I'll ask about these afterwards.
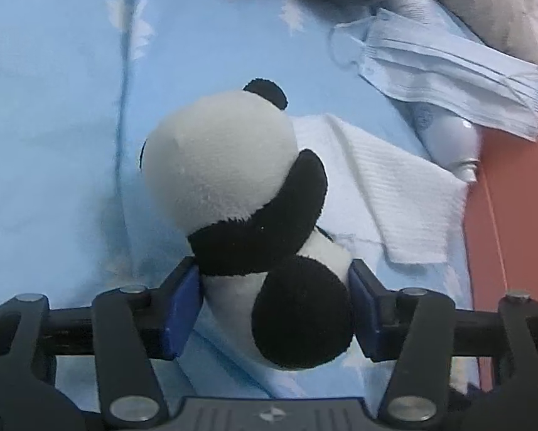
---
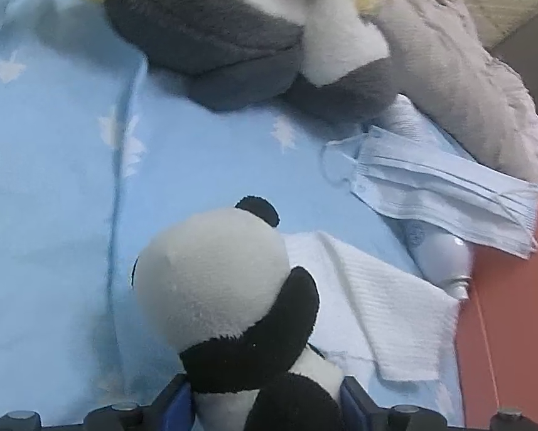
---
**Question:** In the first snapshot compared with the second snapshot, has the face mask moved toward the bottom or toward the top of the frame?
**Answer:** toward the top

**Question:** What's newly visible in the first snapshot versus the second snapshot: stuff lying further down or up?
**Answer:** down

